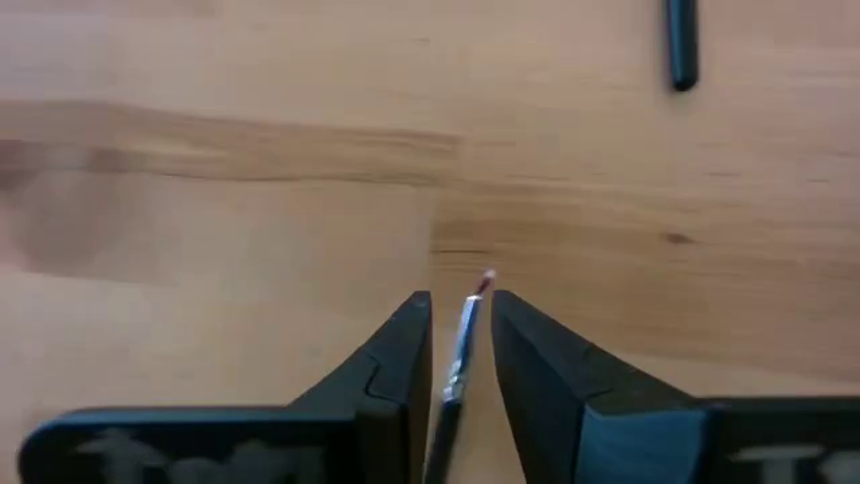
If the jaws kept going straight ahead, would they pass within 2 in of the thin brush located at column 464, row 338? -> yep
How far in front of the tool tip does the thin brush located at column 464, row 338 sit along the tool axis, ignoring sideways offset? -> 0.6 in.
